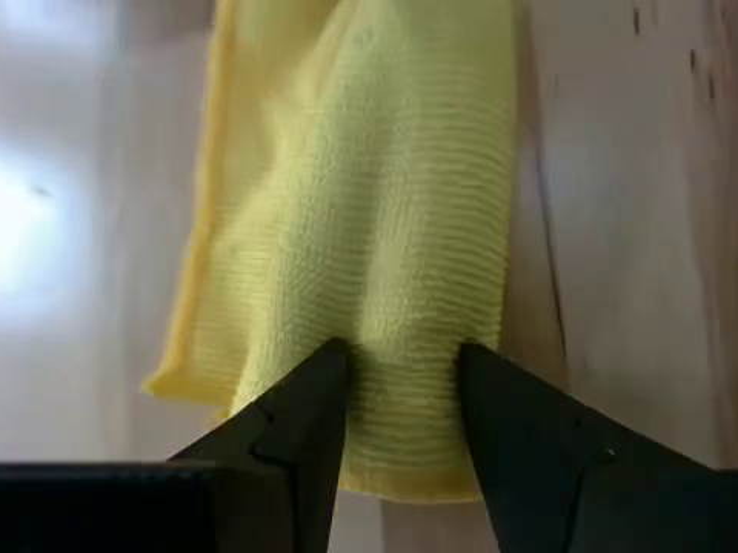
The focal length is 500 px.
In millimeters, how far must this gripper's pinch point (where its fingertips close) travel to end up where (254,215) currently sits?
51

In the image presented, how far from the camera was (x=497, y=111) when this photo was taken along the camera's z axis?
103mm

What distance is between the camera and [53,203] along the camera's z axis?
0.527ft

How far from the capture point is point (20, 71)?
17.4cm

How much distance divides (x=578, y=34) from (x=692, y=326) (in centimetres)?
7.1

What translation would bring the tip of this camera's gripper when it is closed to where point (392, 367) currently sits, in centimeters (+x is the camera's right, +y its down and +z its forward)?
(-0.5, -0.2, -1.3)

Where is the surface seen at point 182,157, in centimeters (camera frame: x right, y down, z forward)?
(-5.5, -3.5, 14.7)

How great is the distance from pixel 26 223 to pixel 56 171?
0.020 meters

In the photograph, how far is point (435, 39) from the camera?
0.101m

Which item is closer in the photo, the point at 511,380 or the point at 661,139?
the point at 511,380

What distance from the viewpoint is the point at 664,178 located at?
0.349 feet

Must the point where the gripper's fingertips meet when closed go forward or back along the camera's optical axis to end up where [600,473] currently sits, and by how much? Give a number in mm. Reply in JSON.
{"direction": "back", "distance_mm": 52}

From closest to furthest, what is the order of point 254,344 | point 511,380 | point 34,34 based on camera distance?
point 511,380, point 254,344, point 34,34

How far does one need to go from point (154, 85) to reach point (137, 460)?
0.112 metres

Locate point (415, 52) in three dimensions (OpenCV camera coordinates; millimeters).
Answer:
(9, -45, 101)

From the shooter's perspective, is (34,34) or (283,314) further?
(34,34)

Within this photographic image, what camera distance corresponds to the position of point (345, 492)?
11.3 cm

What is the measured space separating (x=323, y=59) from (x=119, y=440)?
0.386ft

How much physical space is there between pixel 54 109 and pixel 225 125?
8.3 centimetres

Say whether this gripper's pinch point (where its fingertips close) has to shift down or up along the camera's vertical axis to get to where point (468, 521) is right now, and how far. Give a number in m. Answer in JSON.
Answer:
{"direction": "down", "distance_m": 0.034}

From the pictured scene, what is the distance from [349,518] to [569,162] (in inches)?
3.75

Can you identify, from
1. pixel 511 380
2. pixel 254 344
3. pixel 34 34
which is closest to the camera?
pixel 511 380

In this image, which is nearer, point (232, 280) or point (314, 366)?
point (314, 366)

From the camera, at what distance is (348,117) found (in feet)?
0.338

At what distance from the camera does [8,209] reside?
0.167m

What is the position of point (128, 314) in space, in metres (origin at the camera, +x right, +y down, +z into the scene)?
(-0.071, 0.011, 0.146)

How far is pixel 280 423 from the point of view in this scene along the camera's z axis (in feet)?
0.221
